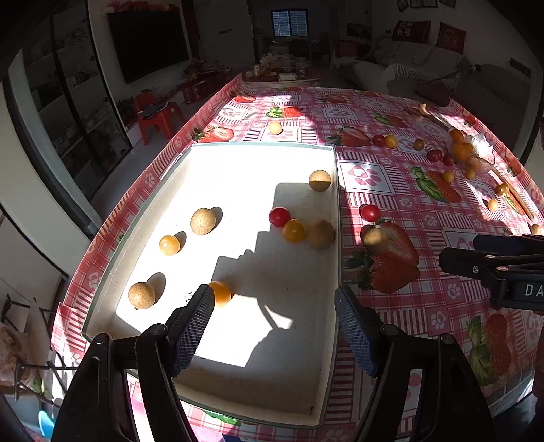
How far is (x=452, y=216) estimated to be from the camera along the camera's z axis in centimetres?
20.5

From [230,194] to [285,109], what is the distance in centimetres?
32.2

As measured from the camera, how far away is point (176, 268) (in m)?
0.189

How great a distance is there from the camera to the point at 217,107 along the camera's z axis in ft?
1.336

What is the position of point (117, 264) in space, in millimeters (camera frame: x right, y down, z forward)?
(-157, 32, 166)

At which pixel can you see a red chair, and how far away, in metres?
[160,116], 1.522 metres

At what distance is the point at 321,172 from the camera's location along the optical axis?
0.232 m

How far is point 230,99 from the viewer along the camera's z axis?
0.463 metres

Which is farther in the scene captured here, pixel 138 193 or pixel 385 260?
pixel 138 193

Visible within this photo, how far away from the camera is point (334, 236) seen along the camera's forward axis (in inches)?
7.22

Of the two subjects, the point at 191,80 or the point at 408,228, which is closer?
the point at 408,228

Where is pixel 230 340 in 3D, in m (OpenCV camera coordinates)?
(-0.035, 0.084, 0.146)

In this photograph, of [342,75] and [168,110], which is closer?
[168,110]

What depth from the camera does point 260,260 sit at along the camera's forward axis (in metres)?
0.190

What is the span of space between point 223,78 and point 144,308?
405.2 cm

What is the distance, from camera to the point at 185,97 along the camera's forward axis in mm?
2406

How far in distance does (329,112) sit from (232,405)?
0.522 m

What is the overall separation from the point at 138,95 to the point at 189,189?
2154 millimetres

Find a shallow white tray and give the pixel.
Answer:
[333, 204]

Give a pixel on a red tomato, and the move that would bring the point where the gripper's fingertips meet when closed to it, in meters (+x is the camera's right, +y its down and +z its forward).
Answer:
(279, 217), offset (0.006, -0.049, 0.069)
